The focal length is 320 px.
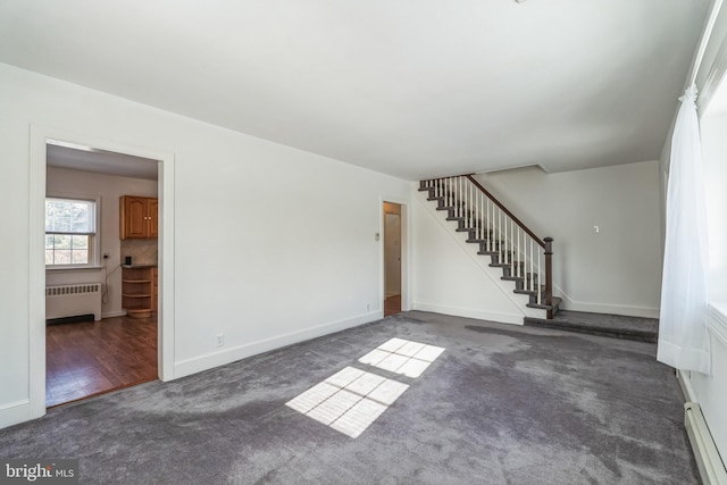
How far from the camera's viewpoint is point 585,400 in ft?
8.55

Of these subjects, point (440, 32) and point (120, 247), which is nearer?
point (440, 32)

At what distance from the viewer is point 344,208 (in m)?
4.90

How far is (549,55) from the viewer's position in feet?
6.88

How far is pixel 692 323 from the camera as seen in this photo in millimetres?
1890

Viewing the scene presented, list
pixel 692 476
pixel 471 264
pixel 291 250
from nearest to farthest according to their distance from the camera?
pixel 692 476
pixel 291 250
pixel 471 264

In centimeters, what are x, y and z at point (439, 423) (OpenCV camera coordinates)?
(54, 130, 229)

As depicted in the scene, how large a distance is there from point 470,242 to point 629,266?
2484 millimetres

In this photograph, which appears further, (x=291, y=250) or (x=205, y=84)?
(x=291, y=250)

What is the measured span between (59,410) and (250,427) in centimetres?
155

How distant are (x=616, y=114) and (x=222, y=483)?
171 inches

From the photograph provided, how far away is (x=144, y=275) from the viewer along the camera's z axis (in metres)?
5.73

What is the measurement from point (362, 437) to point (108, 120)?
323 centimetres

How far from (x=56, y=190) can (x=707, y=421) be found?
314 inches

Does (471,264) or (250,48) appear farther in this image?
(471,264)

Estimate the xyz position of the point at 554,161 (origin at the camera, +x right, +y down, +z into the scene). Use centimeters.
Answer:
(297, -125, 493)

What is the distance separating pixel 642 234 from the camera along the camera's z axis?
5043mm

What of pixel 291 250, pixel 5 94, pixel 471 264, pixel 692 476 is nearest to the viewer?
pixel 692 476

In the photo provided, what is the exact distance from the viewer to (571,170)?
556 centimetres

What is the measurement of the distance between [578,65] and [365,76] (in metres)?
1.51

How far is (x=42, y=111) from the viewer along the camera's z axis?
239cm

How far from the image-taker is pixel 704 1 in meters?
1.63

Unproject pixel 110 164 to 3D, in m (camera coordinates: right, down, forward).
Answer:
(-3.90, -1.21, 4.89)
